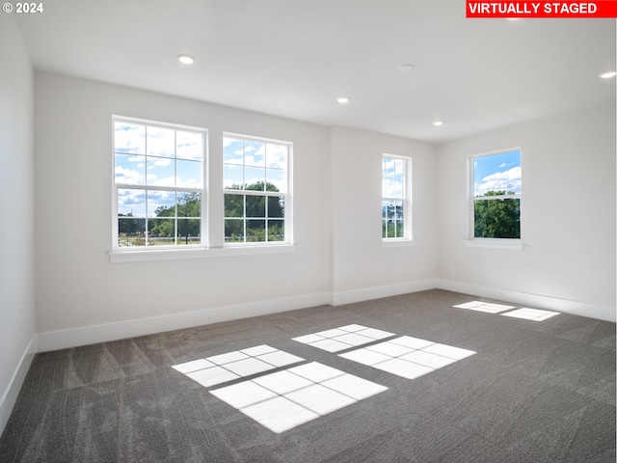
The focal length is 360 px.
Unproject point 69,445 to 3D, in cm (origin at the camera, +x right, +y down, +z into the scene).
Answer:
(-138, 124, 207)

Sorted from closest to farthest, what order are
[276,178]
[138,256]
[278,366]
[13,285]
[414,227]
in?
[13,285]
[278,366]
[138,256]
[276,178]
[414,227]

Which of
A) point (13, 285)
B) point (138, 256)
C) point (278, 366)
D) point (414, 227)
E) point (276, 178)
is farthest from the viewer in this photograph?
point (414, 227)

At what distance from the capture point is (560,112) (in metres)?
4.88

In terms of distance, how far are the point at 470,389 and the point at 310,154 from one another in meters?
3.80

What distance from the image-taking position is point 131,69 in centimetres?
352

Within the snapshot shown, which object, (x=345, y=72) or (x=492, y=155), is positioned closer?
(x=345, y=72)

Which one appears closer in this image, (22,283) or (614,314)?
(22,283)

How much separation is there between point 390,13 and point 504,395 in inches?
115

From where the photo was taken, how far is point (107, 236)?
3871 mm

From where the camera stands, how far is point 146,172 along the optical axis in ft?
13.7

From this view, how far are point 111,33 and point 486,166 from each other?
5715mm

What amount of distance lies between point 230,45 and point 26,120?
75.1 inches

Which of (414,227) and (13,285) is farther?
(414,227)

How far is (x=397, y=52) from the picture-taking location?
125 inches

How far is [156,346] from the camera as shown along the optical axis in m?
3.67

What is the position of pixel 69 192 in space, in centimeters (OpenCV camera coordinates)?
(-246, -40, 368)

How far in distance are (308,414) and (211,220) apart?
9.32ft

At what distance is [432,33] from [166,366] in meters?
3.59

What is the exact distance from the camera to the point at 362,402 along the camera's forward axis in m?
2.55

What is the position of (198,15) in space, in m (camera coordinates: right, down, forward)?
(-0.81, -1.58, 2.62)

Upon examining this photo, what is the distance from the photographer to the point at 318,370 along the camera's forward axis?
3.10 m

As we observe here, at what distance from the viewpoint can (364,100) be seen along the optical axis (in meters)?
4.40
